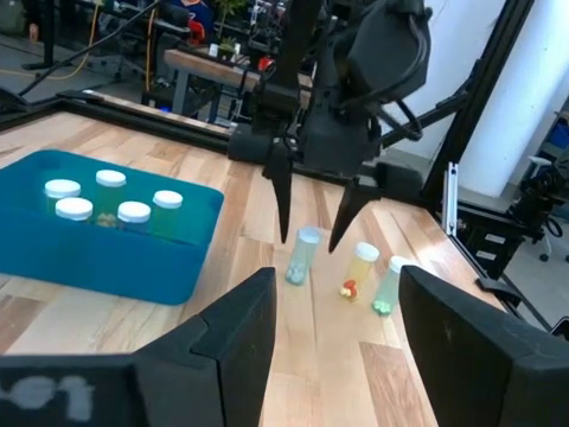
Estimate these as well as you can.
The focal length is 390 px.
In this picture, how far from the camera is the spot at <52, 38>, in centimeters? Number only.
447.0

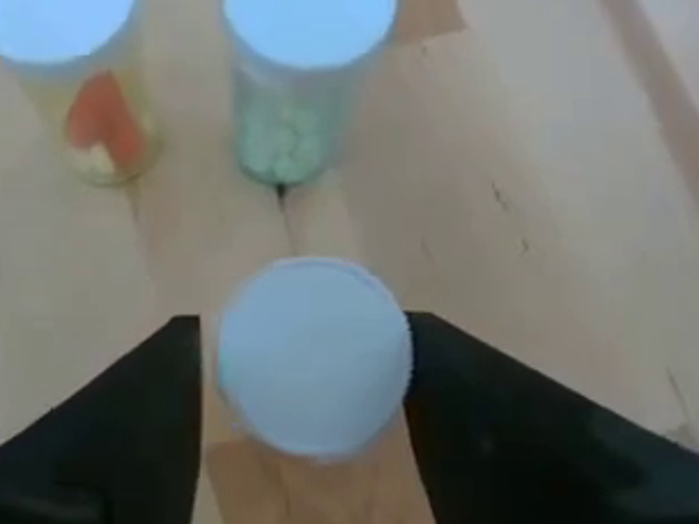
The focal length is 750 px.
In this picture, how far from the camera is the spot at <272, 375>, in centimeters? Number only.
9.9

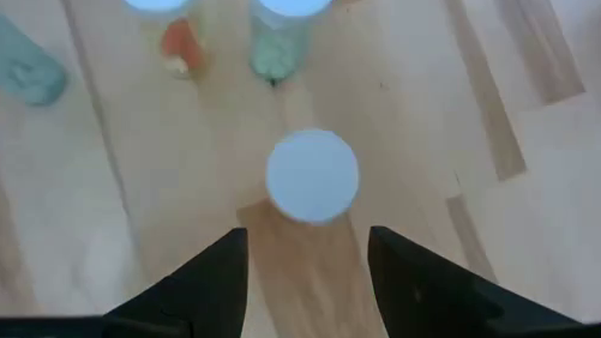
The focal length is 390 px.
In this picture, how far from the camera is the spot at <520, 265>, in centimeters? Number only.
18.4

